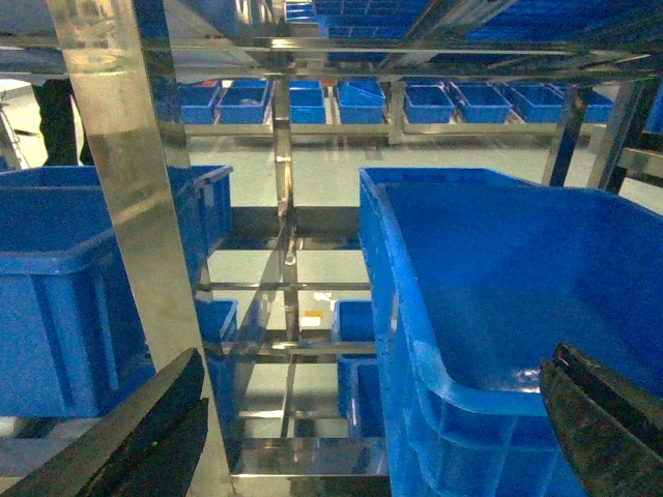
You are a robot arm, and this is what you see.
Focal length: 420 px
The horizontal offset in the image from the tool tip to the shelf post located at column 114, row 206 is 13.0 centimetres to the left.
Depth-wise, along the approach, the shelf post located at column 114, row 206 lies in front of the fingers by 13.8 centimetres.
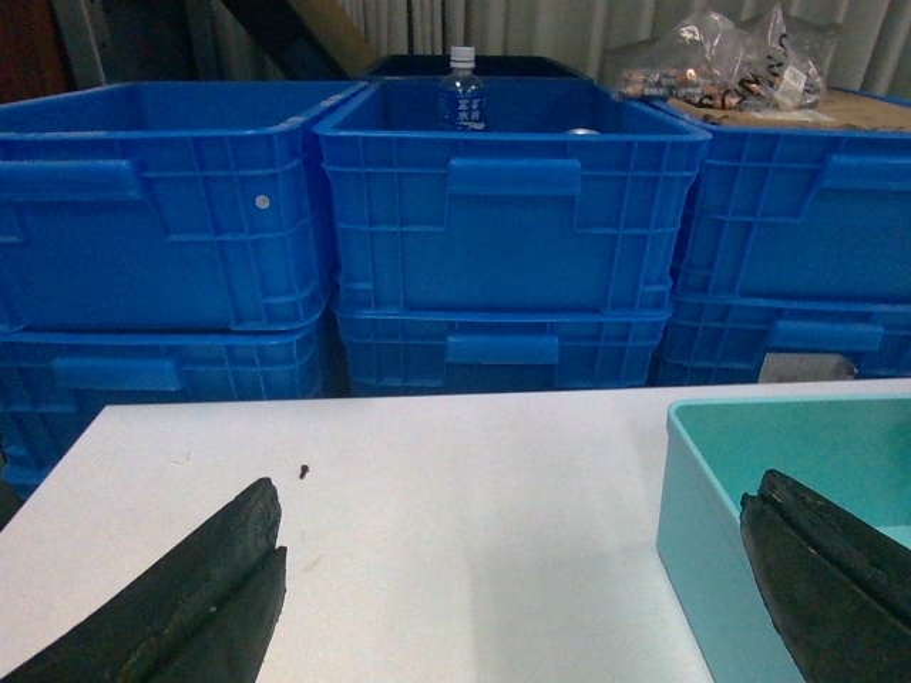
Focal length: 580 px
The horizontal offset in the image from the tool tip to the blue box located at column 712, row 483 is 10.3 centimetres to the right.
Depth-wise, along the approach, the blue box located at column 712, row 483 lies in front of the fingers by 11.9 centimetres.
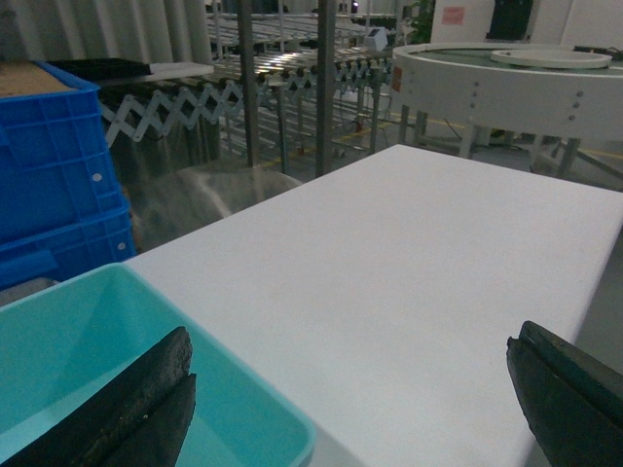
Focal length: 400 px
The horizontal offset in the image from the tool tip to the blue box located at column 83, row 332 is 21.2 centimetres to the left.
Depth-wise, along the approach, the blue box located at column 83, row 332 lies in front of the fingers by 18.4 centimetres.
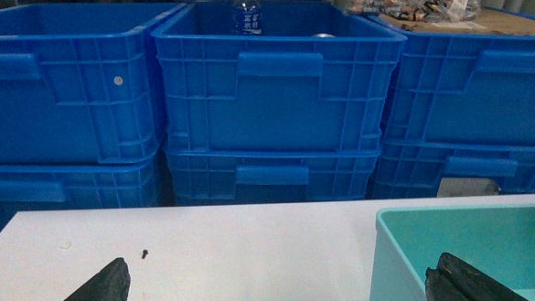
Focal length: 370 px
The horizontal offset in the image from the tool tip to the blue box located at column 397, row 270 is 10.4 centimetres to the right.
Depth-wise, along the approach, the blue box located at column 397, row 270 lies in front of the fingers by 13.2 centimetres.
